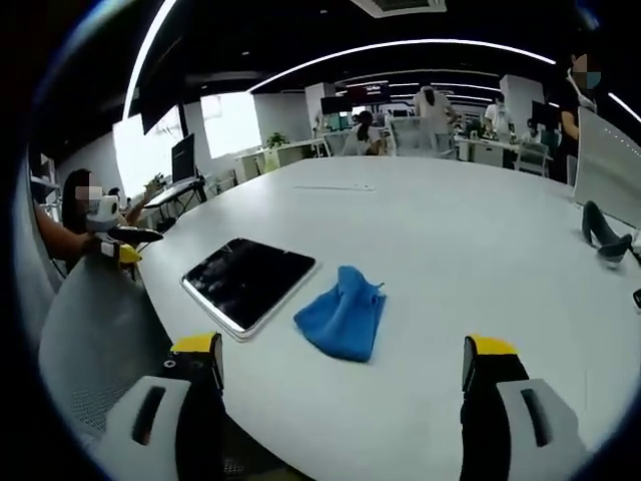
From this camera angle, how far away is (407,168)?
78.5 centimetres

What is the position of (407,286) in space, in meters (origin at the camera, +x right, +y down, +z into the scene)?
(0.094, 0.053, 0.247)

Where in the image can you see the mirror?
(247, 280)

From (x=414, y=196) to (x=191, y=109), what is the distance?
5496mm

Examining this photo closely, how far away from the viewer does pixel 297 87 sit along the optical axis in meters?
5.04

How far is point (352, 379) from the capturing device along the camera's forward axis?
15.8 cm

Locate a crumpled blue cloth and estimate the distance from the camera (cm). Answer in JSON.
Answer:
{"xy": [343, 314], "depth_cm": 20.8}

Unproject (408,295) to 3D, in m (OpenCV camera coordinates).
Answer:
(0.091, 0.061, 0.233)

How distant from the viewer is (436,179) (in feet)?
2.05

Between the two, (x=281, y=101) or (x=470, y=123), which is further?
(x=281, y=101)

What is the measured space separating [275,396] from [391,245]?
10.59 inches

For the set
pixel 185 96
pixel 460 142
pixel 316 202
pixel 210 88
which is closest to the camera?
pixel 316 202

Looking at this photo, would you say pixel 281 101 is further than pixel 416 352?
Yes

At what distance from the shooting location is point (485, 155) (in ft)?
6.49

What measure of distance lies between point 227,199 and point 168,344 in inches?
27.67

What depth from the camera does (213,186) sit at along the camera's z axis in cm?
426.3

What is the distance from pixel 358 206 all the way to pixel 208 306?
375 mm

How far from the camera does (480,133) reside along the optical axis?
2.14m

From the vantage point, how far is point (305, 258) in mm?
324
